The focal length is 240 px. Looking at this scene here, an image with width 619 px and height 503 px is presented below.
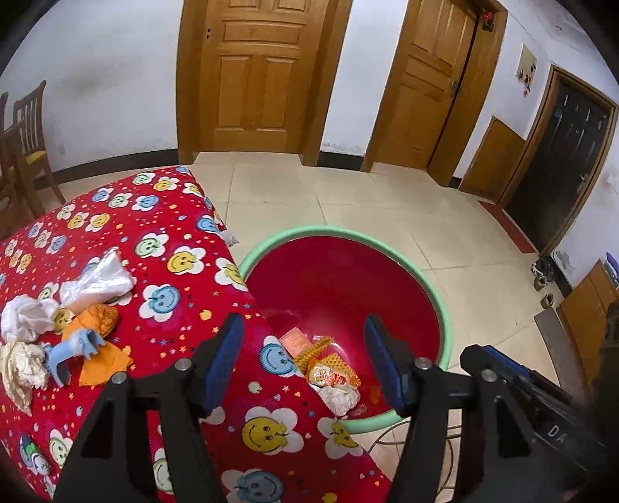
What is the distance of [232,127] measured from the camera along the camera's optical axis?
1486 millimetres

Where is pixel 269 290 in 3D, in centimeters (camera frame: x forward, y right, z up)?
(31.3, -5.0, -4.6)

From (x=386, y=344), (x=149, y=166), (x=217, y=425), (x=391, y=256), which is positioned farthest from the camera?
(x=149, y=166)

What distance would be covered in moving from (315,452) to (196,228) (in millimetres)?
229

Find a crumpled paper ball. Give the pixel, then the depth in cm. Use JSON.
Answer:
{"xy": [340, 398], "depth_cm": 32.3}

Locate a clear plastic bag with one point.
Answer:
(96,280)

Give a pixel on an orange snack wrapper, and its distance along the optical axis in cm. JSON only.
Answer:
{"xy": [326, 370], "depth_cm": 38.0}

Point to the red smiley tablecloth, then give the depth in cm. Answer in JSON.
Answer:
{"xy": [174, 278], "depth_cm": 18.5}

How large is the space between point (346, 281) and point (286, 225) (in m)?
0.81

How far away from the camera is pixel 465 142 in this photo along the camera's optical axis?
1.59 m

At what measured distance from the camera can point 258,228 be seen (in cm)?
108.3

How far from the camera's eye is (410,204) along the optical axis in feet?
5.00

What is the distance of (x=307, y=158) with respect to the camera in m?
1.58

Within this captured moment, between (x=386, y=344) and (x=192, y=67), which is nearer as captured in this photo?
(x=386, y=344)

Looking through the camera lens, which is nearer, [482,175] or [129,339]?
[129,339]

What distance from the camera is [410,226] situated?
1330 mm

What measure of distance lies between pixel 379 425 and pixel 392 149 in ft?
7.00

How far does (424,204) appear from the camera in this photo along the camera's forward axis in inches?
62.37

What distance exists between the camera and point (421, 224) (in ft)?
4.52

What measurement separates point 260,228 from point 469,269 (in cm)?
119.1

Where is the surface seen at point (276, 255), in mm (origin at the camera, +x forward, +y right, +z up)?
(286, -37, 1)
